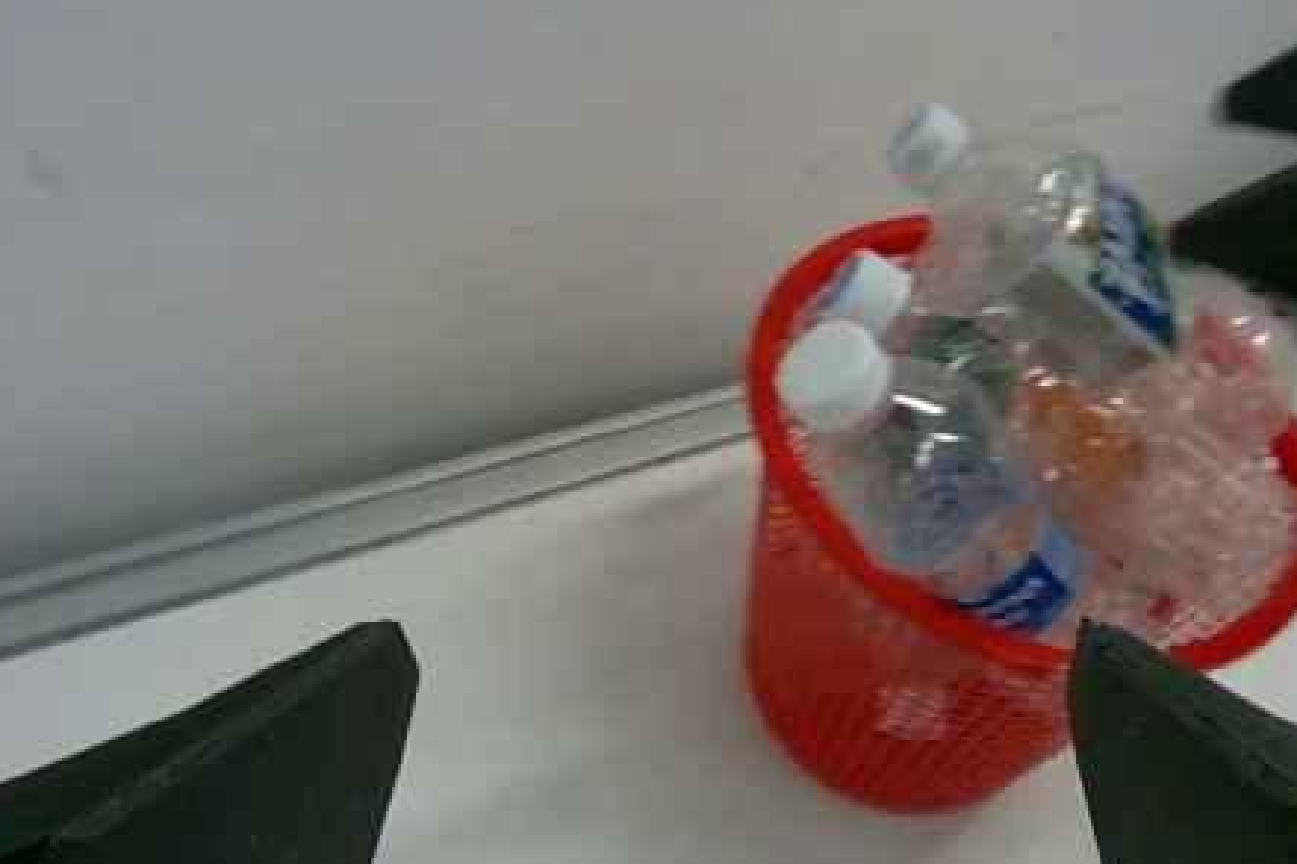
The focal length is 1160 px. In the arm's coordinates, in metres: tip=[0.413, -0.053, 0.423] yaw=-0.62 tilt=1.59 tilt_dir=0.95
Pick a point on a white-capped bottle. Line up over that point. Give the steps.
White-capped bottle: pixel (909, 458)
Where the gripper would land: below the image
Error right in the image ~ 0.073 m
Error up in the image ~ 0.171 m
Image right, in the arm's axes = (cos(yaw), sin(yaw)) = (cos(-0.62), sin(-0.62)) = (0.814, -0.581)
Image up, in the arm's axes = (-sin(yaw), cos(yaw)) = (0.581, 0.814)
Move = error right * image right + error up * image up = 0.073 * (0.814, -0.581) + 0.171 * (0.581, 0.814) = (0.159, 0.097) m
New position = tip + move = (0.413, -0.053) + (0.159, 0.097) = (0.572, 0.044) m
Length of the move = sqrt(0.159**2 + 0.097**2) = 0.186 m
Lined up to begin with (within 0.02 m)? 0.186 >= 0.02, so no
